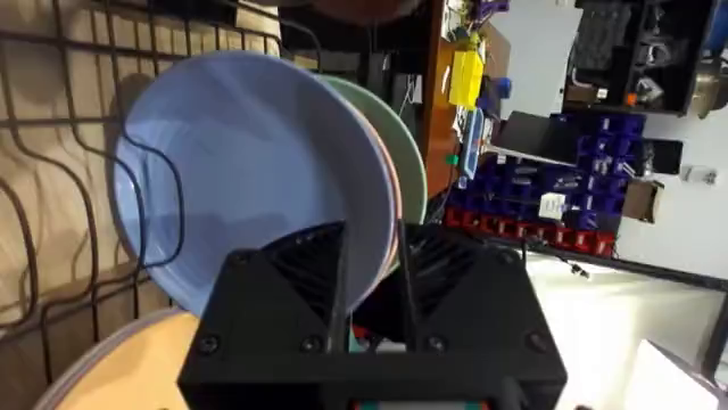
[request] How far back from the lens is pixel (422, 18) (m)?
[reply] 1.321 m
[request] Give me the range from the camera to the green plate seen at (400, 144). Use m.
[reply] 0.301 m
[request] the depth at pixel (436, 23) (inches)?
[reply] 48.8 in
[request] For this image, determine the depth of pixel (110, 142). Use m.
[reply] 0.258 m
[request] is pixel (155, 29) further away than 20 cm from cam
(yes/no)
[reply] yes
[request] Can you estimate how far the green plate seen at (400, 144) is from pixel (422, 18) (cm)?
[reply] 116.1 cm
